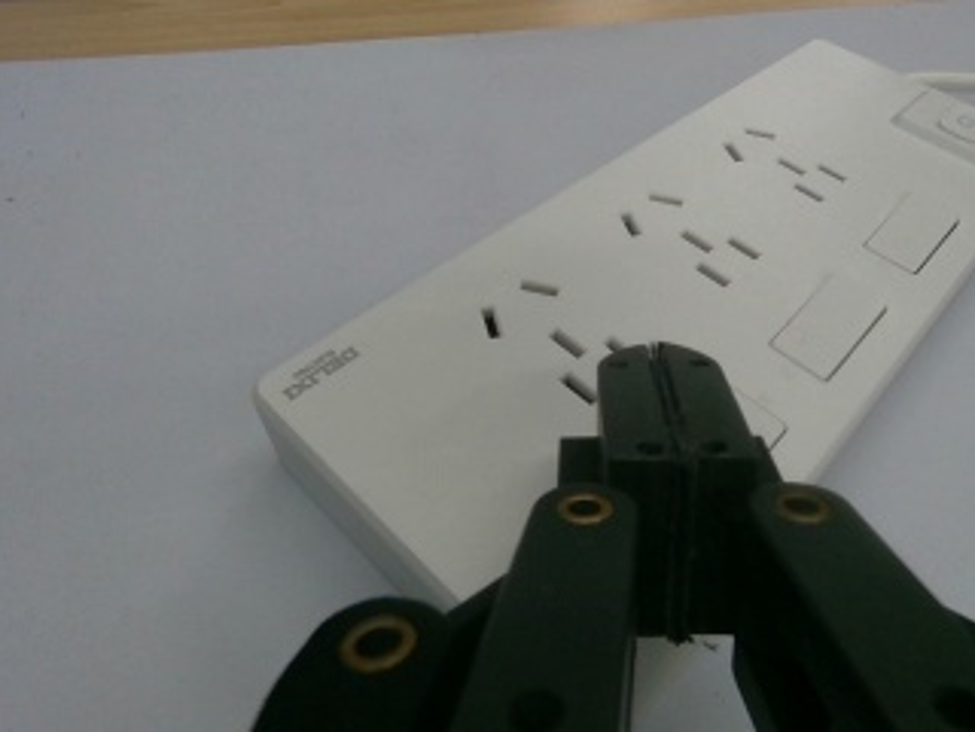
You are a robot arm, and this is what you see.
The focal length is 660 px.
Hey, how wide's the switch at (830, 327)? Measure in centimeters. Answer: approx. 1.4 centimeters
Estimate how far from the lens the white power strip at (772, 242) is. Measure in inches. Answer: approx. 6.2 inches
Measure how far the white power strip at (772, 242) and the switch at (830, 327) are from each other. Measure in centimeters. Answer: approx. 2.7 centimeters
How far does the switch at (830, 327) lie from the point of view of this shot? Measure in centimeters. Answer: approx. 14.1 centimeters
